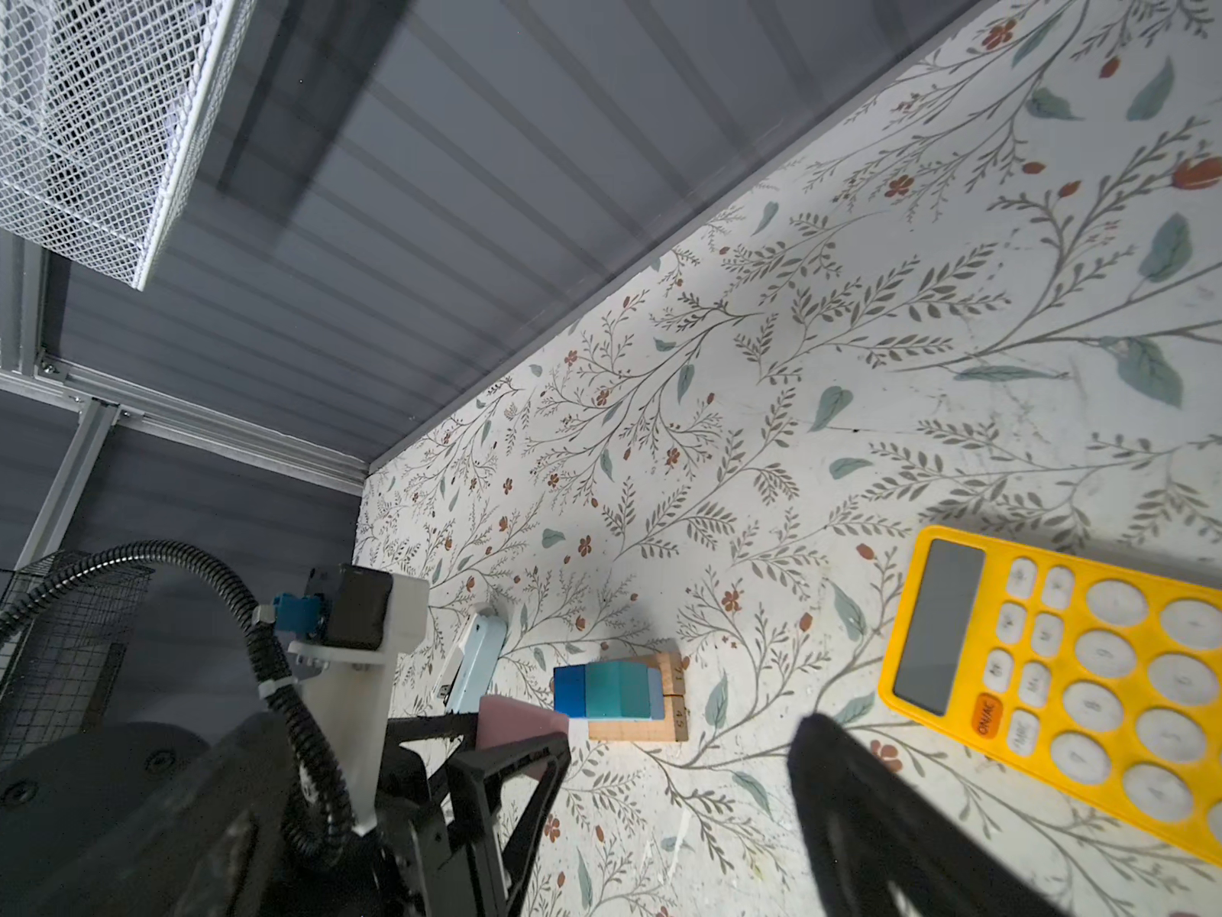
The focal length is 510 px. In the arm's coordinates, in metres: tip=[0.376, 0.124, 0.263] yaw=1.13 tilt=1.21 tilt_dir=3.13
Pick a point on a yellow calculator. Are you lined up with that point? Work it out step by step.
Yellow calculator: pixel (1109, 676)
Going straight down, the gripper lands at: (931, 763)
Gap right in the picture ≈ 0.072 m
Gap up in the picture ≈ 0.025 m
Picture right, in the arm's axes = (cos(yaw), sin(yaw)) = (cos(1.13), sin(1.13)) = (0.427, 0.904)
Picture up, in the arm's axes = (-sin(yaw), cos(yaw)) = (-0.904, 0.427)
Move = gap right × picture right + gap up × picture up = 0.072 × (0.427, 0.904) + 0.025 × (-0.904, 0.427) = (0.008, 0.076) m
Goal = tip + move = (0.376, 0.124) + (0.008, 0.076) = (0.384, 0.200) m
Length of the move = √(0.008² + 0.076²) = 0.076 m
Lined up (within 0.02 m)? 0.076 ≥ 0.02, so no
